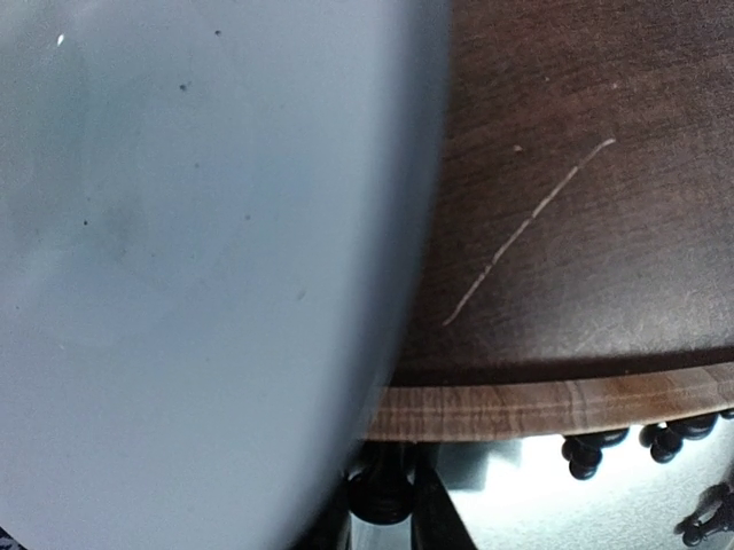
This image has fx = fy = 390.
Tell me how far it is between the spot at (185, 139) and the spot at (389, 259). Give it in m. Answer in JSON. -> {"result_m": 0.051}
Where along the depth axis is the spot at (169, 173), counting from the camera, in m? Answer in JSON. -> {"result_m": 0.073}
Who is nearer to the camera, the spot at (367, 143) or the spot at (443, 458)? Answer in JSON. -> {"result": "spot at (367, 143)"}
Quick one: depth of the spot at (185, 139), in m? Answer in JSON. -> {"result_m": 0.071}
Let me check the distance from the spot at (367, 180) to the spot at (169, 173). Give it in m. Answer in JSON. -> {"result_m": 0.043}
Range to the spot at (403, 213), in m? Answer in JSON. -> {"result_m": 0.078}
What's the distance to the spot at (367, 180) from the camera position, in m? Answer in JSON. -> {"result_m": 0.075}
